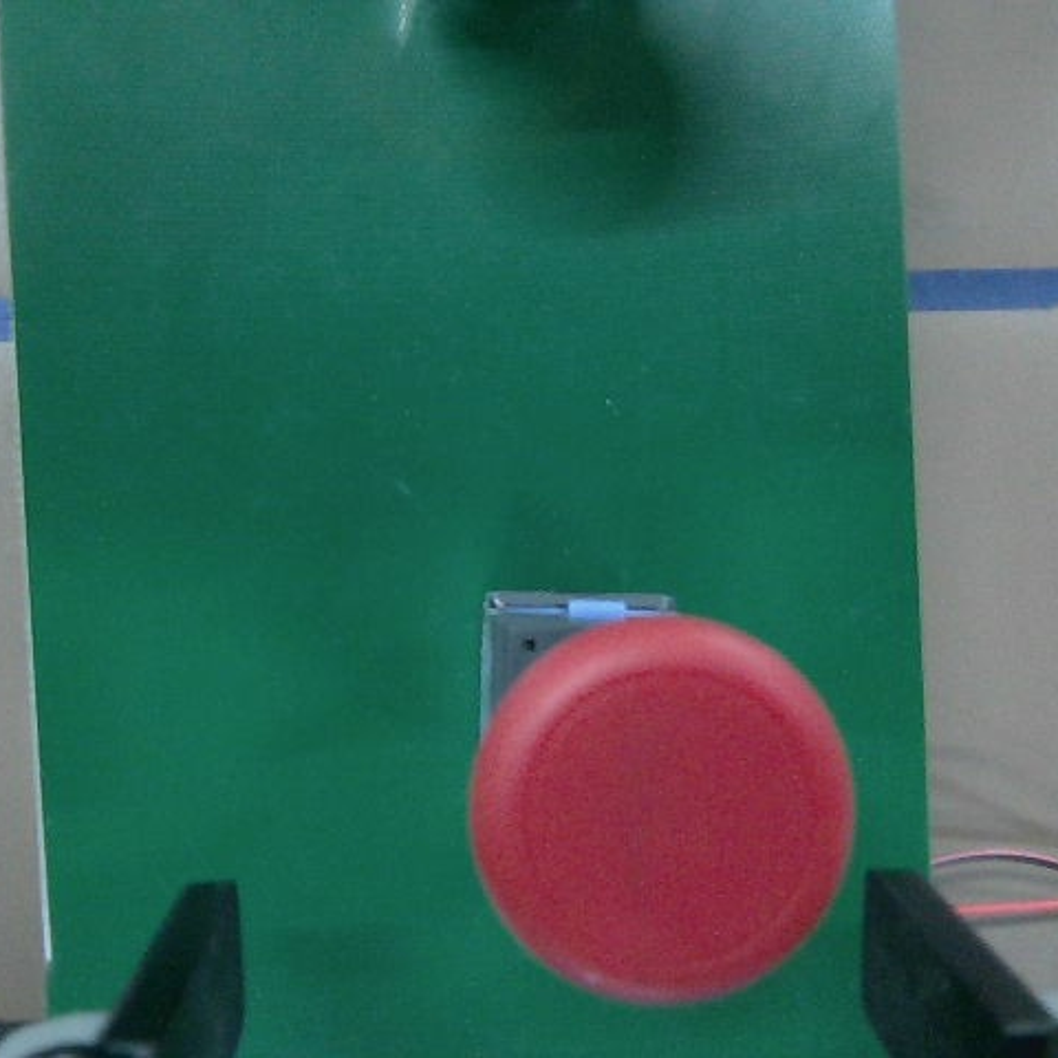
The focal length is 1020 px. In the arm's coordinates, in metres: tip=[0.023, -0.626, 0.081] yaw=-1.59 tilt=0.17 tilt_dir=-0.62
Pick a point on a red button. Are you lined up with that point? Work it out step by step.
Red button: pixel (664, 787)
Going straight down, the gripper lands at: (546, 899)
Gap right in the image: about 0.008 m
Gap up in the image: about 0.026 m
Image right, in the arm's axes = (cos(yaw), sin(yaw)) = (cos(-1.59), sin(-1.59)) = (-0.019, -1.000)
Image up, in the arm's axes = (-sin(yaw), cos(yaw)) = (1.000, -0.019)
Move = gap right * image right + gap up * image up = 0.008 * (-0.019, -1.000) + 0.026 * (1.000, -0.019) = (0.026, -0.008) m
New position = tip + move = (0.023, -0.626) + (0.026, -0.008) = (0.049, -0.634) m
Distance to move = sqrt(0.026^2 + (-0.008)^2) = 0.027 m
Lined up (within 0.02 m)? 0.027 >= 0.02, so no
